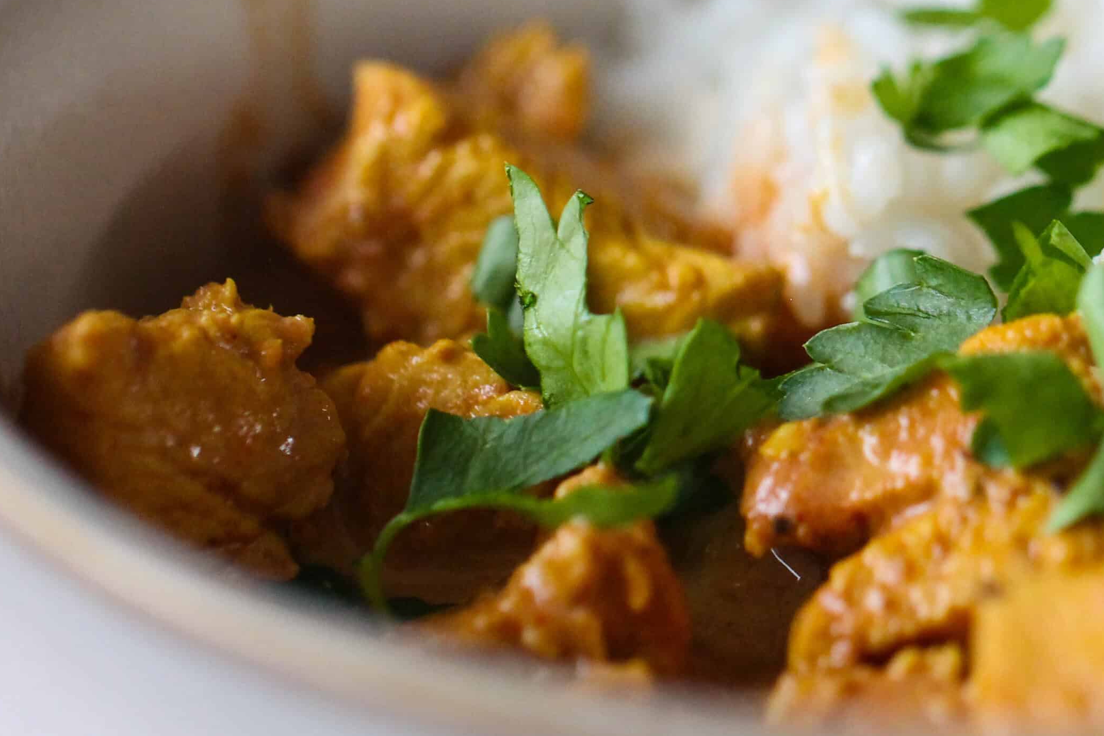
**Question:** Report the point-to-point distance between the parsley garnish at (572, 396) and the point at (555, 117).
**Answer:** About 5.6 centimetres.

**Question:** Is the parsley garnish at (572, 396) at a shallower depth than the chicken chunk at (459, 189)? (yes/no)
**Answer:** Yes.

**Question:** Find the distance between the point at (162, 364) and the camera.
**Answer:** About 19.8 centimetres.

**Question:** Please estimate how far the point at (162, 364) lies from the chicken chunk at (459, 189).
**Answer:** About 4.7 centimetres.

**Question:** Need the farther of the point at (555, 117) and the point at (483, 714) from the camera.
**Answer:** The point at (555, 117).

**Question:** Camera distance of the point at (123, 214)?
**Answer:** About 23.3 centimetres.

